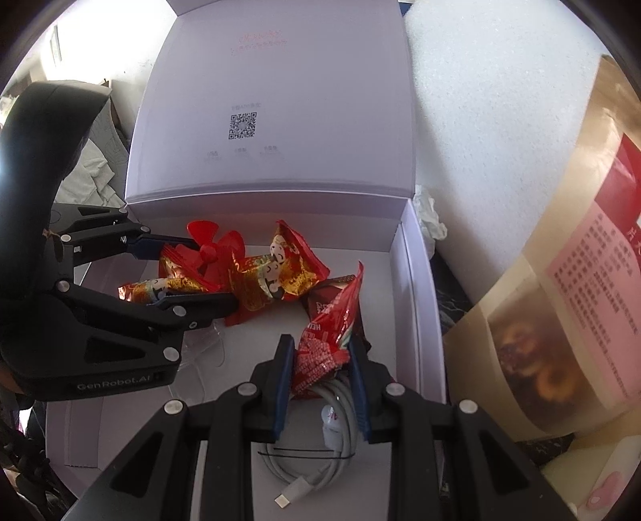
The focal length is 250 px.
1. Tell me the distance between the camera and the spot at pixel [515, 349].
8.3 cm
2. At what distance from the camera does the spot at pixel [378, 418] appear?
6.8 cm
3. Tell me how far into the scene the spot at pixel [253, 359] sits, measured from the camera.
14.3 cm
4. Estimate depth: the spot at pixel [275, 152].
13.8 cm
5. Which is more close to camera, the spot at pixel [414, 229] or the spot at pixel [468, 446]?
the spot at pixel [468, 446]
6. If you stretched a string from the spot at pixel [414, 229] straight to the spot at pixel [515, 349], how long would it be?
8.5 cm
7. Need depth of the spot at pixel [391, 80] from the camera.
11.8 cm
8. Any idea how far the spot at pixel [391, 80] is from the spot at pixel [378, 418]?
18.4 cm
